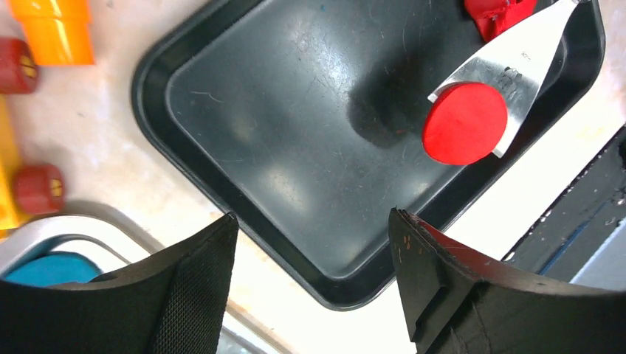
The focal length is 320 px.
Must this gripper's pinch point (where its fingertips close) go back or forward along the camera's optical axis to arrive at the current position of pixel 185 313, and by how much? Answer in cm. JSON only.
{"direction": "back", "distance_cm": 6.4}

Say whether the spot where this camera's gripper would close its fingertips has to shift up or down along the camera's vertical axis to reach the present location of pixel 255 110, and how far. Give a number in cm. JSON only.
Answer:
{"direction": "up", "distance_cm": 6.4}

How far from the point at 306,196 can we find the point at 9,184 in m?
0.17

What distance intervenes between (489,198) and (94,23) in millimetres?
348

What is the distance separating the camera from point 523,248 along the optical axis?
14.17 inches

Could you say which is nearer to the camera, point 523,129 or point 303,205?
point 303,205

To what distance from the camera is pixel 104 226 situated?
191mm

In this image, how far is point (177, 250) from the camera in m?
0.10

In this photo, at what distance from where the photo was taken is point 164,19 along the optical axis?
18.4 cm

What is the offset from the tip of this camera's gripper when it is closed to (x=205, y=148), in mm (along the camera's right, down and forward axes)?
(-74, -38, 61)

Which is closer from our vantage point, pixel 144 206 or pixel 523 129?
pixel 144 206

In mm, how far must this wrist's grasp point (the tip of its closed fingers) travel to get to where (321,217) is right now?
107

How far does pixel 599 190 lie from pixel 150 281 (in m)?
0.49

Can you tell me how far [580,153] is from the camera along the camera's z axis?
355 millimetres

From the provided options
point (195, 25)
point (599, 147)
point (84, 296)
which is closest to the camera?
point (84, 296)

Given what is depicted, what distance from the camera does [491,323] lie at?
67mm

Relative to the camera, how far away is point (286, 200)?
0.790ft

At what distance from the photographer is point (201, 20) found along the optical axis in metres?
0.17

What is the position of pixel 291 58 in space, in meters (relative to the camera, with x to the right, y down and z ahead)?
(-0.018, -0.080, 0.216)

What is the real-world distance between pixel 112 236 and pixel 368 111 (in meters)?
0.20

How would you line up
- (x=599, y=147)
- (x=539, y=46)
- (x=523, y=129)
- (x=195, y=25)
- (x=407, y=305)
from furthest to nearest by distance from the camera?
1. (x=599, y=147)
2. (x=523, y=129)
3. (x=539, y=46)
4. (x=195, y=25)
5. (x=407, y=305)

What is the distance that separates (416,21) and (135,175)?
0.746 ft

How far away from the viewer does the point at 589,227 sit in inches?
15.31

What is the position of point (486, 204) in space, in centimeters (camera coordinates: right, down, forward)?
(17.0, 2.8, 32.2)

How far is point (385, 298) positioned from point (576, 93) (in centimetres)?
26.1

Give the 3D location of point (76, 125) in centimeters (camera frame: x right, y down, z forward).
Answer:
(-13.9, -3.0, 18.2)

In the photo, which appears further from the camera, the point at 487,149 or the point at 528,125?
the point at 528,125
